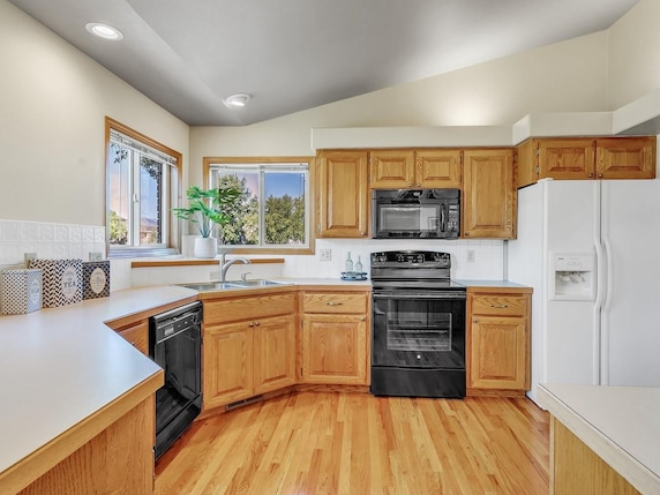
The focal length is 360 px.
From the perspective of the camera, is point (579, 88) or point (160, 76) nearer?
point (160, 76)

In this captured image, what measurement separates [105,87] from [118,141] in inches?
14.5

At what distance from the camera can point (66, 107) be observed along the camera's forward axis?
6.75 ft

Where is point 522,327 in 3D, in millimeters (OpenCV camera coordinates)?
(1507, 626, 2903)

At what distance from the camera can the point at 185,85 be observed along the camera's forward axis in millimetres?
2608

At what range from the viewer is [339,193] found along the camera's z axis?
128 inches

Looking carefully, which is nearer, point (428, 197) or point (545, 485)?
point (545, 485)

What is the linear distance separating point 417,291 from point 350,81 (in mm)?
1877

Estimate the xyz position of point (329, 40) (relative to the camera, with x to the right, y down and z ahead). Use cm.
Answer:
(-1, -136, 240)

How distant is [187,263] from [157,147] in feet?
3.36

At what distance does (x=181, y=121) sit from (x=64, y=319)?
239cm

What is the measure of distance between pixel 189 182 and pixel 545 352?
3.37m

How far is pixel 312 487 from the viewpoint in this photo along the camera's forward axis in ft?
5.85

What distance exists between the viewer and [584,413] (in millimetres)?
774

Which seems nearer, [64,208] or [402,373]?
[64,208]

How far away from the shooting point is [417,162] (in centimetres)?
321

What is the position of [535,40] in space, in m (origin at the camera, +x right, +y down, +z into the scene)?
(1.83, -1.84, 3.29)

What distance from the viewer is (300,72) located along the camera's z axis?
2741 millimetres

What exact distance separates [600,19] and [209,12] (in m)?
3.29

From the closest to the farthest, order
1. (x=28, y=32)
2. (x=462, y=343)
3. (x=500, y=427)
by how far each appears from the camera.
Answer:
1. (x=28, y=32)
2. (x=500, y=427)
3. (x=462, y=343)

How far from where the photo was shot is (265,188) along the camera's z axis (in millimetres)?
3661

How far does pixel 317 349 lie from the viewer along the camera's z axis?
2964mm

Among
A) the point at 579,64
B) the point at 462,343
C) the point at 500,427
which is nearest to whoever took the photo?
the point at 500,427
